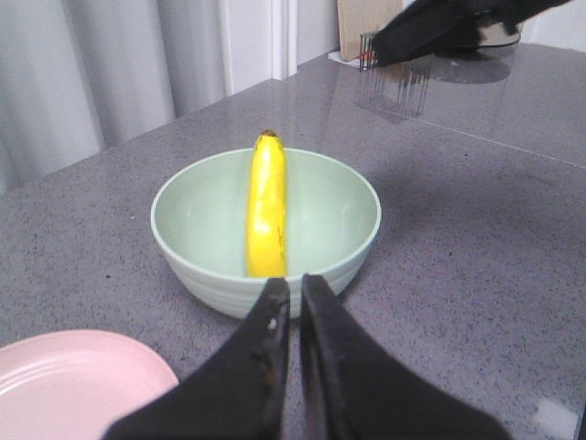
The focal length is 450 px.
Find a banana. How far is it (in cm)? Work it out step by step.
Pixel: (265, 211)
Edges: (247, 203), (284, 203)
Size in pixels = 284 - 247 = 37 px
True size ≈ 3.7 cm
Distance = focal length · true size / size in pixels = 450 · 3.7 / 37 = 45.0 cm
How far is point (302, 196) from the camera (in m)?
0.477
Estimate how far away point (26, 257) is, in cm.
45.3
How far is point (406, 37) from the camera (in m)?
0.320
